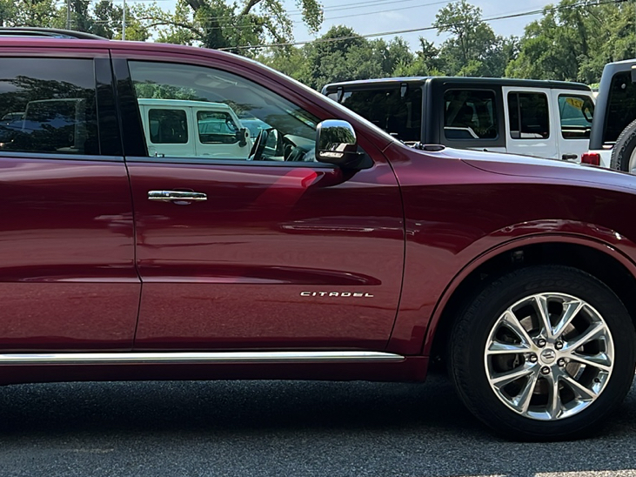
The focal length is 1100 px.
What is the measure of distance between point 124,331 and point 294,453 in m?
0.93

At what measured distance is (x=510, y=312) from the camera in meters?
5.05

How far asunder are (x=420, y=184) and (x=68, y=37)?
1.73 m

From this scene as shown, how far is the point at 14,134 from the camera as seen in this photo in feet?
15.5

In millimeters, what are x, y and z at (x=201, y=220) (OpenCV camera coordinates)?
(-503, -78, 4749)

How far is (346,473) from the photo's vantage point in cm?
459

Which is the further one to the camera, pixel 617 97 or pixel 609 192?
pixel 617 97

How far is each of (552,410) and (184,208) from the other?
1.90m

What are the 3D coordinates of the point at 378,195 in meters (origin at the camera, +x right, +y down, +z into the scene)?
(0.26, -0.19, 4.94)

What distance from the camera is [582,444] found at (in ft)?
16.9

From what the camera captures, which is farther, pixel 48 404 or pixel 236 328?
pixel 48 404

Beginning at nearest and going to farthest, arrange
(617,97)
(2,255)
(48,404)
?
(2,255) < (48,404) < (617,97)

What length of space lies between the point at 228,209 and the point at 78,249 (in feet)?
2.19

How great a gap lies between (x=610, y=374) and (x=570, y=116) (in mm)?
10389

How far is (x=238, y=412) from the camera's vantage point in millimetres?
5656

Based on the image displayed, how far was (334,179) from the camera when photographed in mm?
4914

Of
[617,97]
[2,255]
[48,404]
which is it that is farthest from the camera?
[617,97]

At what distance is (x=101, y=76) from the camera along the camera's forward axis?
15.9ft

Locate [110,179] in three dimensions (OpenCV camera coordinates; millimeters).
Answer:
(-892, -255, 4690)

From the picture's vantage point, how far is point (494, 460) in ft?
15.9

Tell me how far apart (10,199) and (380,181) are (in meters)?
1.62

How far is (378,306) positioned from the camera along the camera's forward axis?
497cm

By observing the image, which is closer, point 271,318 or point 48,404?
point 271,318
